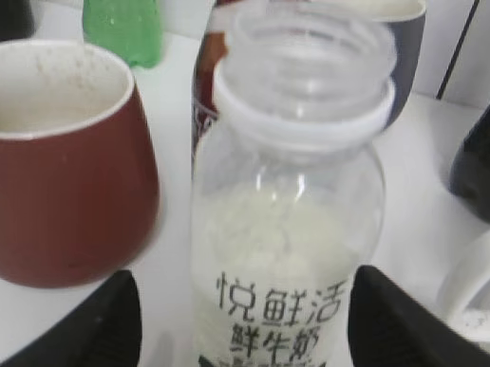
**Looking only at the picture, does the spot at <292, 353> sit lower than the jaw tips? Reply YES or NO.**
YES.

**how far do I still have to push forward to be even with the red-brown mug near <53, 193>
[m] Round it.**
0.06

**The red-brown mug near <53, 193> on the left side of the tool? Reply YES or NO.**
YES.

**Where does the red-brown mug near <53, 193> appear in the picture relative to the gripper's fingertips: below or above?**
Above.

